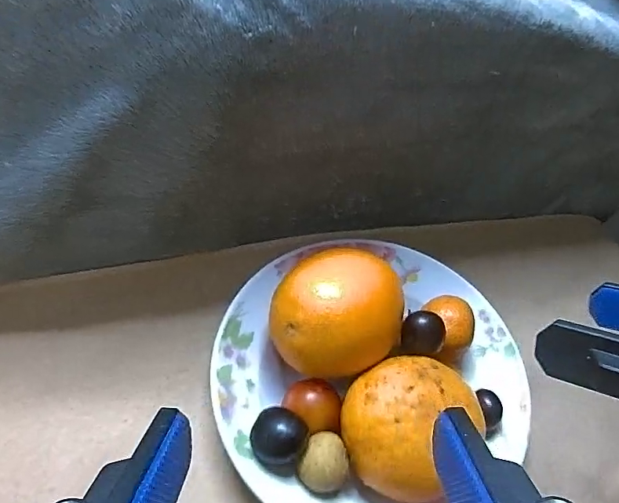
What is the depth value of the tan longan-like fruit seen at (323, 461)?
A: 4.5 cm
B: 9.6 cm
C: 20.4 cm
D: 2.1 cm
=> C
Give me the range from the camera to the surface at (603, 448).
A: 3.1 cm
B: 13.1 cm
C: 27.0 cm
D: 6.4 cm
=> C
which of the surface at (28, 438) and the surface at (61, 106) does the camera see from farther away
A: the surface at (28, 438)
B: the surface at (61, 106)
=> A
Depth estimate for the surface at (583, 158), please.
A: 32.2 cm
B: 16.9 cm
C: 4.7 cm
D: 8.9 cm
=> A
So how far is the surface at (293, 71) from the tan longan-like fruit seen at (323, 461)?
A: 17.3 cm
B: 8.0 cm
=> A
